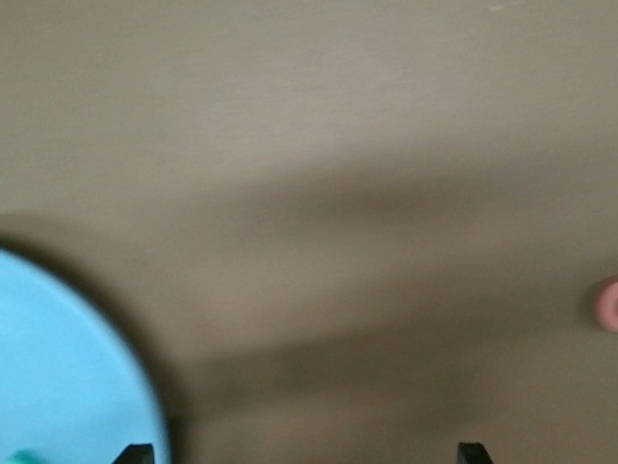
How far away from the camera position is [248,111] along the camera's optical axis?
0.724ft

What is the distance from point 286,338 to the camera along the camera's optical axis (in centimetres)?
23.6

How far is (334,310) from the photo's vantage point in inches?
9.14

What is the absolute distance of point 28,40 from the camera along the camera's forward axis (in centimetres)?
22.3

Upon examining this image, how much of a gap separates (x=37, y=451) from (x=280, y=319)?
138 mm

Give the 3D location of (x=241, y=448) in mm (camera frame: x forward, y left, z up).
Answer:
(247, 33, -107)

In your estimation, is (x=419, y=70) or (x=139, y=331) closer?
(x=419, y=70)

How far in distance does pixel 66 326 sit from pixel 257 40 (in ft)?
0.499

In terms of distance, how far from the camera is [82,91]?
0.739 ft

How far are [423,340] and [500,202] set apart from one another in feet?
0.233

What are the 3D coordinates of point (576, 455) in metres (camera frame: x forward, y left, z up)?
(0.233, -0.130, -0.108)

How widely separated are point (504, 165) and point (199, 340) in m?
0.158

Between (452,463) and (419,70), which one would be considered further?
(452,463)

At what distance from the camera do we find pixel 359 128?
8.58 inches

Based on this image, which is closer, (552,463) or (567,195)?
(567,195)

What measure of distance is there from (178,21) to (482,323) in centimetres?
18.5

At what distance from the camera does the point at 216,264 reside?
0.233m

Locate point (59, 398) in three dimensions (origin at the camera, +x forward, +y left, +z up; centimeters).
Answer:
(24.4, 11.8, -7.9)

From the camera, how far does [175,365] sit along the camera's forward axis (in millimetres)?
243

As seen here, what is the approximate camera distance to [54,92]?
0.742 feet

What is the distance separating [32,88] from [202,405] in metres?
0.160
